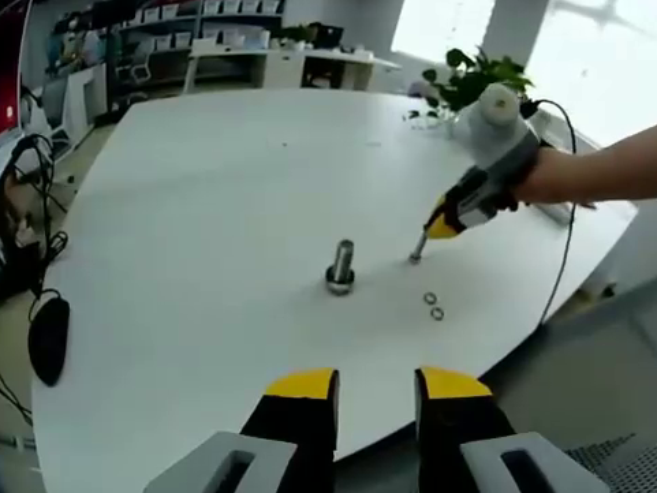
**Question:** Tell me which of the point at 219,306 and the point at 295,15 sits nearer to the lens.
**Answer:** point at 219,306

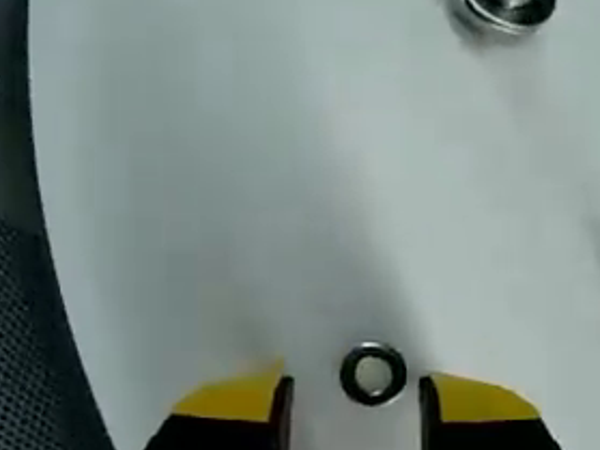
**Question:** Tell me which of the point at 5,76 and the point at 422,87 sits nearer to the lens.
**Answer:** point at 422,87

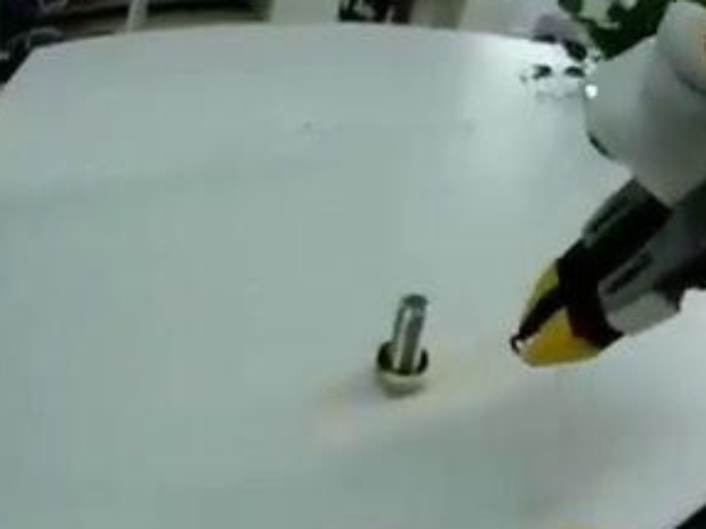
**Question:** Tell me which of the point at 43,222 and the point at 328,38 sits nearer to the lens.
**Answer:** point at 43,222

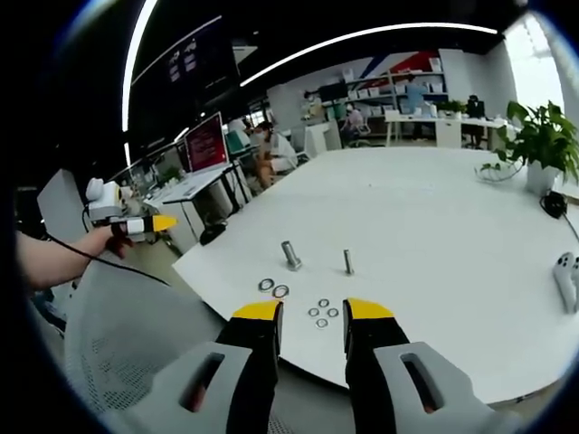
**Question:** Tell me which of the point at 288,348 and the point at 305,191 sits nearer to the lens.
**Answer:** point at 288,348

